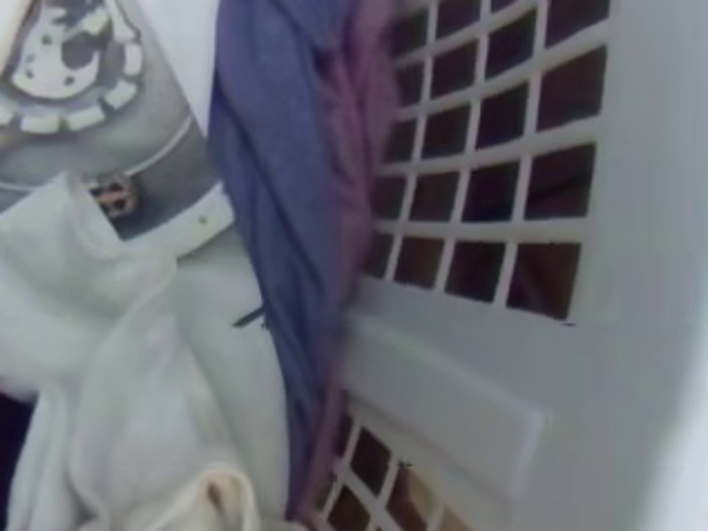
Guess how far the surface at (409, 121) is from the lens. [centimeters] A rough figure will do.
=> 28 cm
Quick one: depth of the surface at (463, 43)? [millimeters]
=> 241 mm
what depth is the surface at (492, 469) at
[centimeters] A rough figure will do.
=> 17 cm
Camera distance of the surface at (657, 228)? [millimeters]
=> 130 mm
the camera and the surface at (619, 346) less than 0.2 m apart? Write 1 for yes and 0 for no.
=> 1
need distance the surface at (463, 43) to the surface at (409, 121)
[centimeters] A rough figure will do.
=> 4 cm
